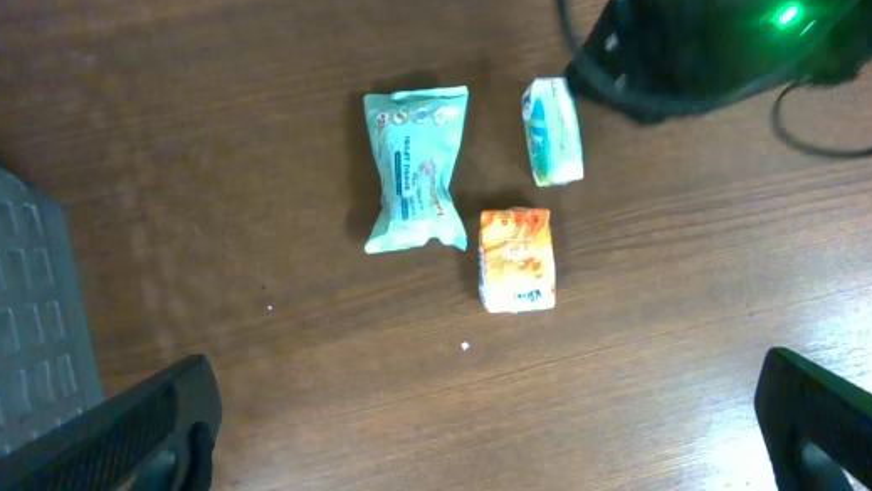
[request] Side offset from my fingertips to the green packet at (414,120)?
[reply] 5.7 cm left, approximately.
[request] Depth to the green packet at (414,120), please.
[reply] About 39.4 cm.
[request] With 50 cm more along my pointing direction, would I still be short of the orange packet at (518,290)? Yes or no?
[reply] no
